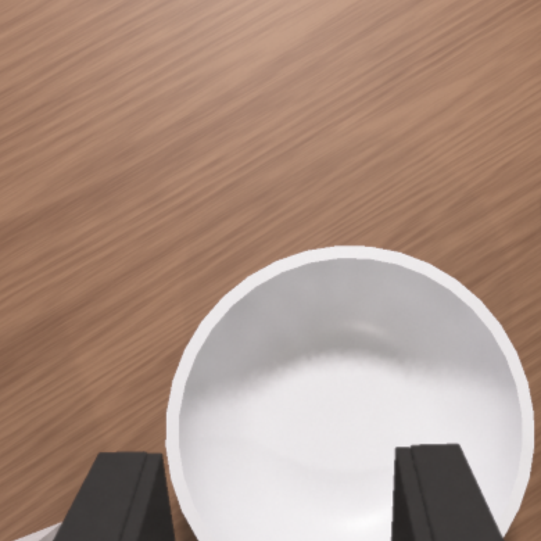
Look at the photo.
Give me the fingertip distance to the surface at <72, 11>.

164 millimeters

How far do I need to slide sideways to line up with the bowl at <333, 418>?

right by 13 millimeters

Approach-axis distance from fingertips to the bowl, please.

78 millimeters

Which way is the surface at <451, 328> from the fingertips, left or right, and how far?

right by 43 millimeters

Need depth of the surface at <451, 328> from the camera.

181 millimeters

